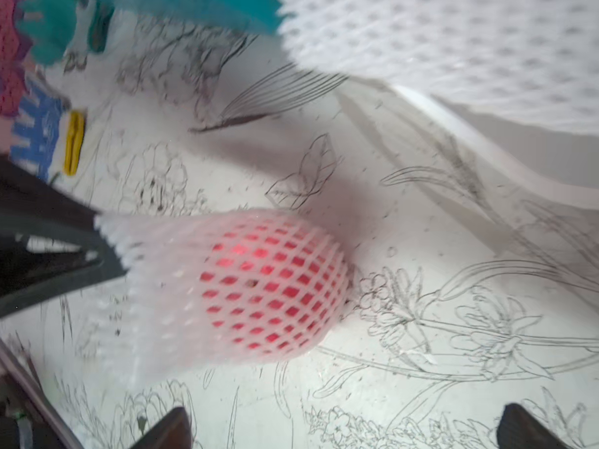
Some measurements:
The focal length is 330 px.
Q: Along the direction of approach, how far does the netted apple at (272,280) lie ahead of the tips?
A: Around 75 mm.
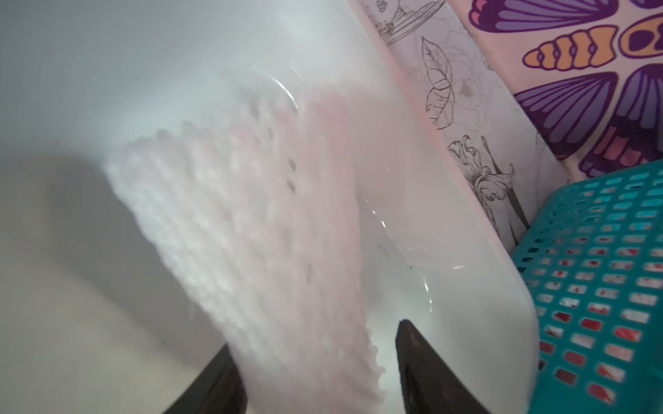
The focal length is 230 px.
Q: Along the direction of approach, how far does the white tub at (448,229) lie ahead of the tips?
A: Around 41 mm.
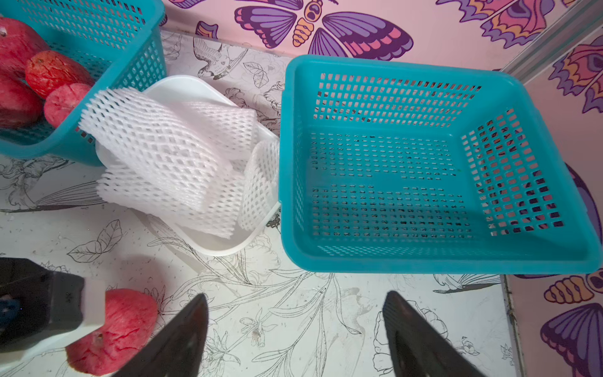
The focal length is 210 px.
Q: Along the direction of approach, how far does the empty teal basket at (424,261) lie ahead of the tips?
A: Around 92 mm.
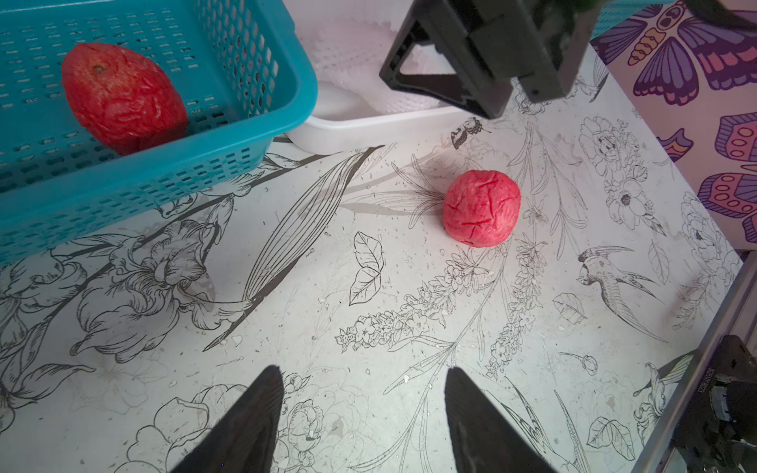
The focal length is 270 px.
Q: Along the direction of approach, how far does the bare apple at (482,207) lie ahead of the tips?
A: Around 155 mm.
